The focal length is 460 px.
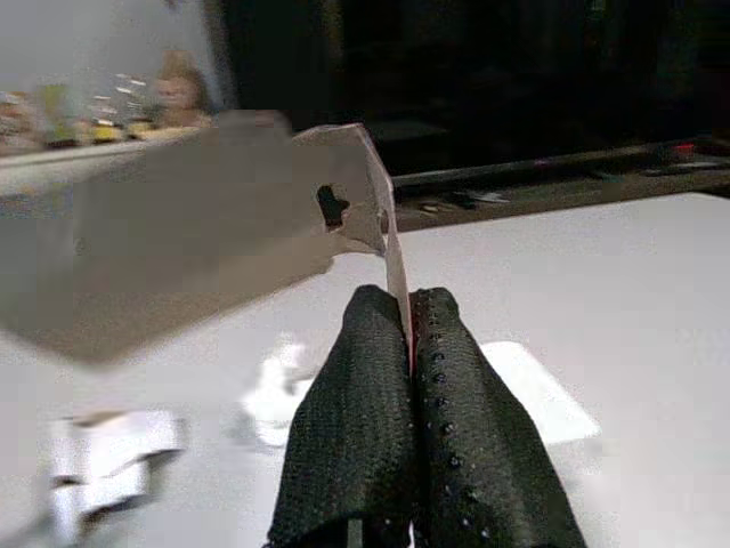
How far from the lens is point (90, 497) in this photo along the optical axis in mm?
261

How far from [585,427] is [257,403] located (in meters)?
0.203

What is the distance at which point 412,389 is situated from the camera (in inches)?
2.76

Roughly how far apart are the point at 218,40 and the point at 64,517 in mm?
997

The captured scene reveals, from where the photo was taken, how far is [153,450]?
0.957 feet

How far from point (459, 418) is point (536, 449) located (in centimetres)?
1.1

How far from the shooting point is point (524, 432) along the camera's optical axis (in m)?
0.061

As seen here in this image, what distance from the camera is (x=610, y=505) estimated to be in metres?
0.241

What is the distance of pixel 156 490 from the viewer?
0.281m

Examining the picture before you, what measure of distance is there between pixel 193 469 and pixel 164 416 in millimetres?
52

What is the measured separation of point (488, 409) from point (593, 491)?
0.239 m

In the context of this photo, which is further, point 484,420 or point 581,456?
point 581,456

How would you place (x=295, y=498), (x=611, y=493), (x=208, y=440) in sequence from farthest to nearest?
1. (x=208, y=440)
2. (x=611, y=493)
3. (x=295, y=498)

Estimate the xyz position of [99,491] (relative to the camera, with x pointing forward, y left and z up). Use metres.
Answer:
(0.264, 0.149, -0.127)

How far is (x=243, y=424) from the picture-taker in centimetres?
33.3

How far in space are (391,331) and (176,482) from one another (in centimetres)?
27.0

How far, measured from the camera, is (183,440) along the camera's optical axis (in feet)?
1.060

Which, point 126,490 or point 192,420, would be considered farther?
point 192,420

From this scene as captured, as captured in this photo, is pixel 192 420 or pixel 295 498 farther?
pixel 192 420

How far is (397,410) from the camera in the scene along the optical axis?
0.062 metres

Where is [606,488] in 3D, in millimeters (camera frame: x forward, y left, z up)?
(250, -132, -119)

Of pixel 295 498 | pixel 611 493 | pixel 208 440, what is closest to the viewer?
pixel 295 498

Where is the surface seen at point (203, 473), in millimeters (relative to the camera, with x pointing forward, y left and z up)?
(291, 100, -129)
